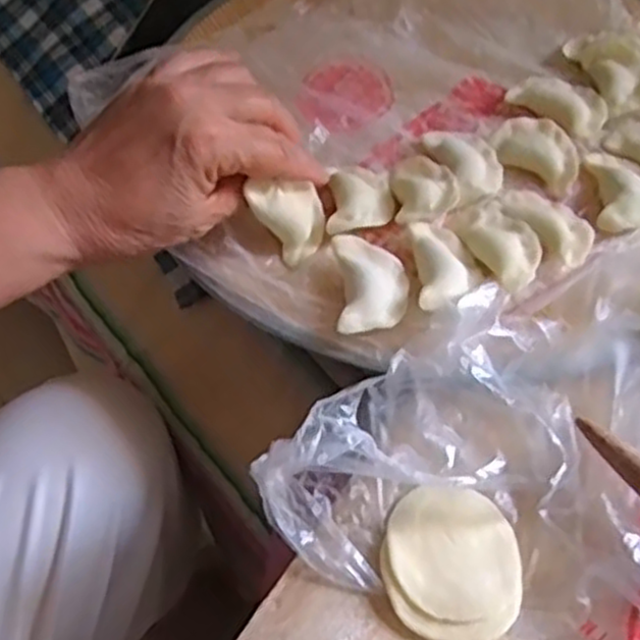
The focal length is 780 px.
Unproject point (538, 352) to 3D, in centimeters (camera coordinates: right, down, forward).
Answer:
(9.7, 1.4, 35.0)

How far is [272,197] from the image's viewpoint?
1.259ft

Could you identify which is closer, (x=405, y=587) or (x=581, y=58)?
(x=405, y=587)

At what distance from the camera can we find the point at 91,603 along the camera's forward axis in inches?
16.31

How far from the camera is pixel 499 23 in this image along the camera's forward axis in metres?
0.507

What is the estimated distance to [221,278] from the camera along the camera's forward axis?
389mm

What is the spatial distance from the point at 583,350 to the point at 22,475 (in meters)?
0.288

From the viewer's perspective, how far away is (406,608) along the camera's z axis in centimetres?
30.5

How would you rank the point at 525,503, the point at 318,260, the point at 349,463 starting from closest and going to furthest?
1. the point at 349,463
2. the point at 525,503
3. the point at 318,260

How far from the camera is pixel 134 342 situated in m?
0.524

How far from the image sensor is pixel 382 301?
1.212 ft

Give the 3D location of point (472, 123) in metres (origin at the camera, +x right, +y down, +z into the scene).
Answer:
(0.089, -0.115, 0.464)

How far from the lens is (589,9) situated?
1.647 ft

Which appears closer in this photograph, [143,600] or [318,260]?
[318,260]

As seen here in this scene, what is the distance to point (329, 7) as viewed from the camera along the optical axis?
1.657ft

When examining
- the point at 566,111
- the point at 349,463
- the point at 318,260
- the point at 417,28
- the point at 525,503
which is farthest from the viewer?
the point at 417,28

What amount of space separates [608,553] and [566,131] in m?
0.239

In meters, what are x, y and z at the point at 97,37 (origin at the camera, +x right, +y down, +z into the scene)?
(-0.175, -0.222, 0.610)

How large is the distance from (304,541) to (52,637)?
0.172 meters

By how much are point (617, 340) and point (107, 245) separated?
0.783 ft

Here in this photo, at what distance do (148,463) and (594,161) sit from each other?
301mm

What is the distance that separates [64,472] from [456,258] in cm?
23.3

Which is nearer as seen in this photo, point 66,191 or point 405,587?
point 405,587
